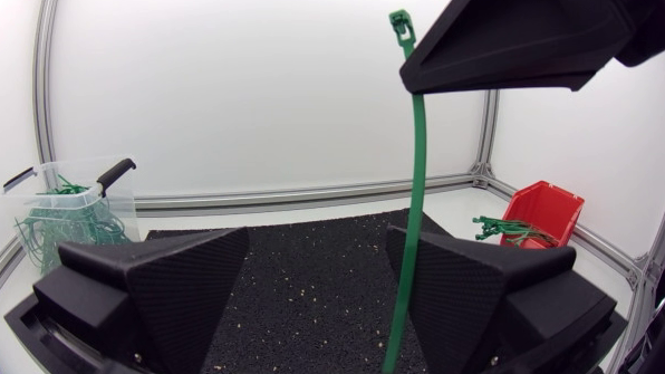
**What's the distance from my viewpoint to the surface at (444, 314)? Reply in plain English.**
Its depth is about 6.3 cm.

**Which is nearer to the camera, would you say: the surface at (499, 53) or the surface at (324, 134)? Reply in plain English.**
The closer one is the surface at (499, 53).

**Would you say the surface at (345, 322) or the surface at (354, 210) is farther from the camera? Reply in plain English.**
The surface at (354, 210) lies farther out.

